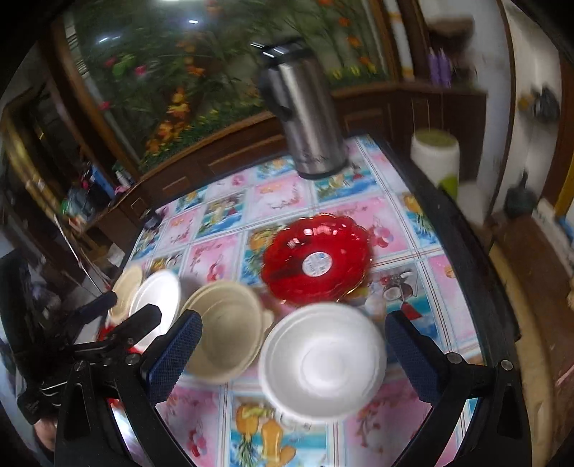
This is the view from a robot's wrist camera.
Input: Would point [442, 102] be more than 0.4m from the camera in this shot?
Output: yes
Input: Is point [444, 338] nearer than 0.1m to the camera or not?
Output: no
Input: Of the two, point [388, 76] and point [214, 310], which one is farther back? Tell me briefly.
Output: Of point [388, 76] and point [214, 310], the camera is farther from point [388, 76].
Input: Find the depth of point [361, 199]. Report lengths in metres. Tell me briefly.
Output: Relative to the camera, point [361, 199] sits at a depth of 0.380m.
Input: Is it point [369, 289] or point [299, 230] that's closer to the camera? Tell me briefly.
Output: Between point [369, 289] and point [299, 230], the one that comes first in depth is point [369, 289].
